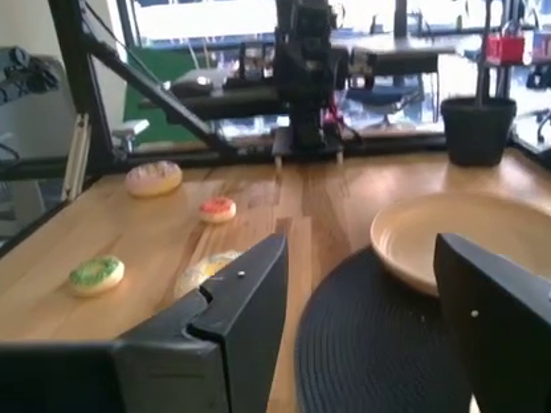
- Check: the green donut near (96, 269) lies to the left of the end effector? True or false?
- True
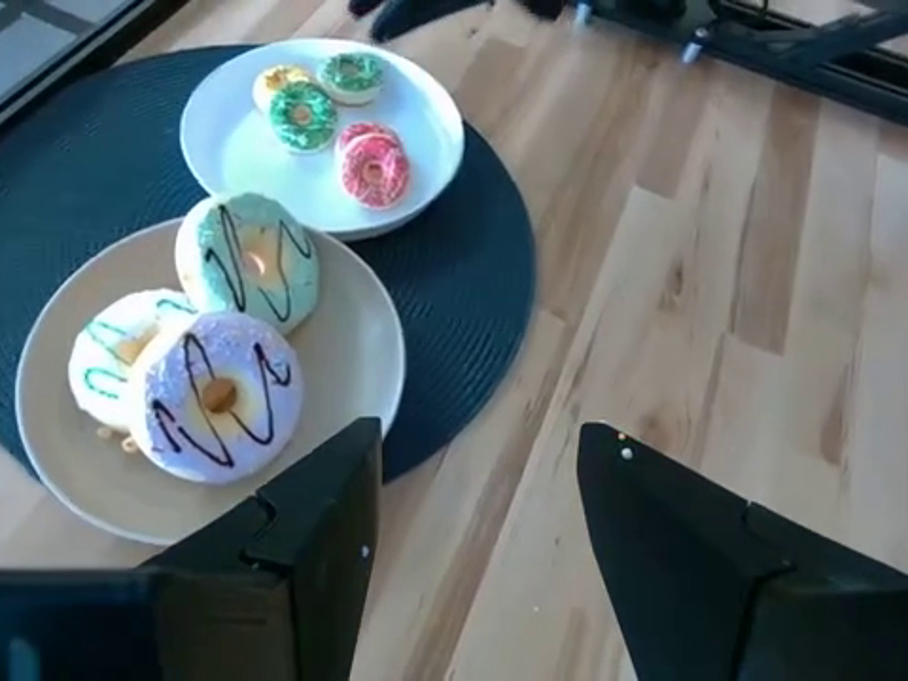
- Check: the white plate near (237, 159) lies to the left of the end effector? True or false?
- True
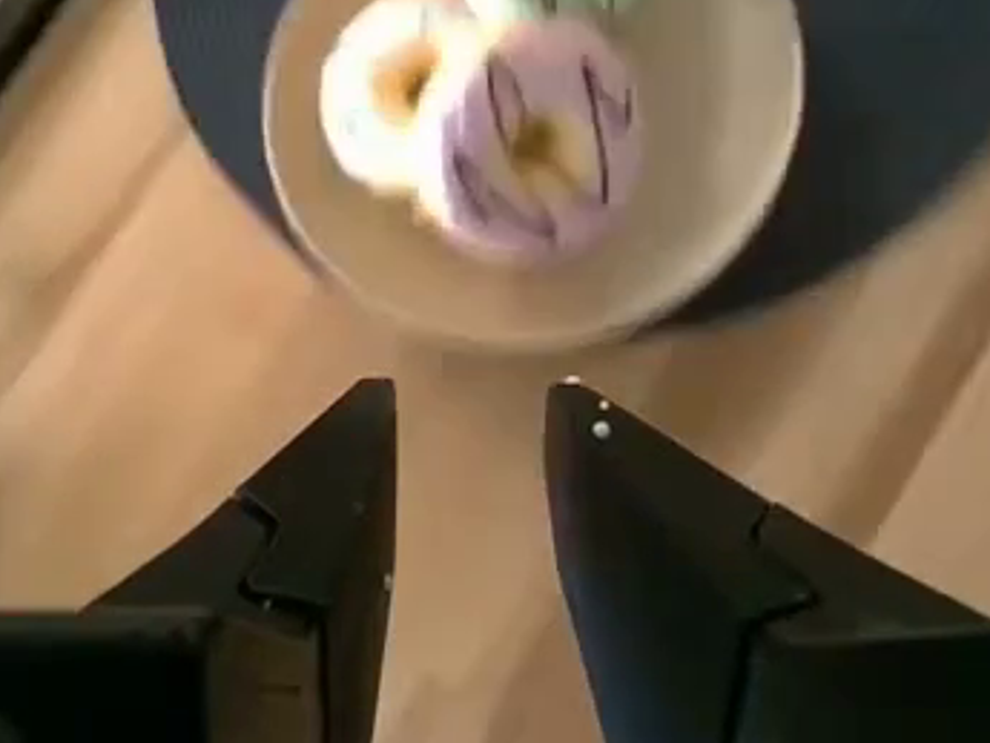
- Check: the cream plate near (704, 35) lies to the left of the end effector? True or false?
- False
